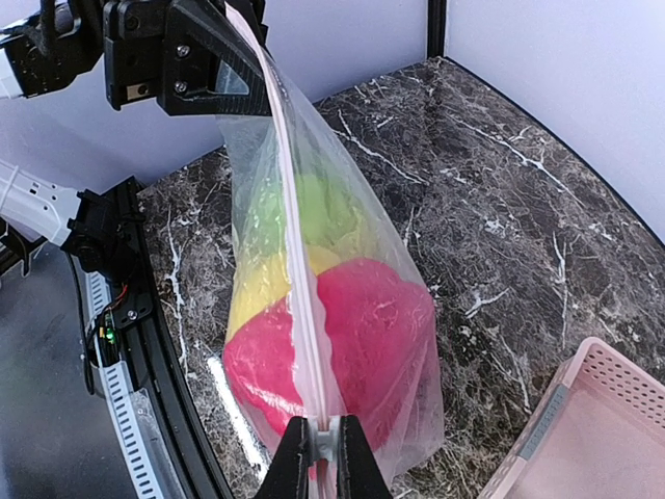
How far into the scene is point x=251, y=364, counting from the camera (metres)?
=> I'd estimate 0.118 m.
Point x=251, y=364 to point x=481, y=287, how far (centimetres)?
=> Best guess: 37.2 cm.
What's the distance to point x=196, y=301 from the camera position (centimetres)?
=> It's roughly 46.2 cm from the lens.
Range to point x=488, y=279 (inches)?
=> 16.5 in from the camera.
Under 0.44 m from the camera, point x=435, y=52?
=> No
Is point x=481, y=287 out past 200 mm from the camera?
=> Yes
